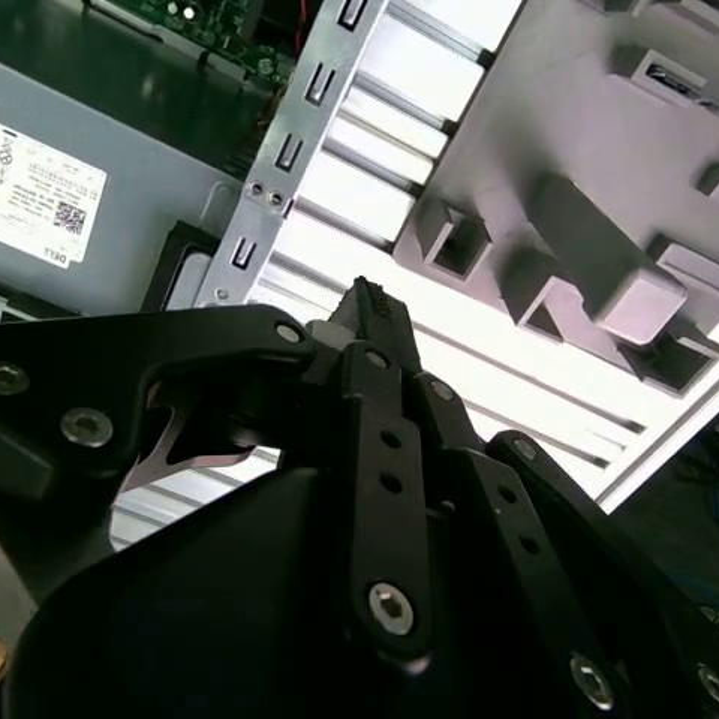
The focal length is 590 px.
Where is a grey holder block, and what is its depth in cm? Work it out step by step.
Location: (631, 295)
Edge pixels: (575, 285), (623, 234)
Apparent span = √((623 − 575)² + (285 − 234)²) = 70 px
Actual span ≈ 2.9 cm
Distance from the camera = focal length × actual span ÷ apparent span = 590 × 2.9 ÷ 70 = 24.4 cm
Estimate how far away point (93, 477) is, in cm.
7.0
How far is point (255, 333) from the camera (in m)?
0.111
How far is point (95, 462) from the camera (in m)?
0.071
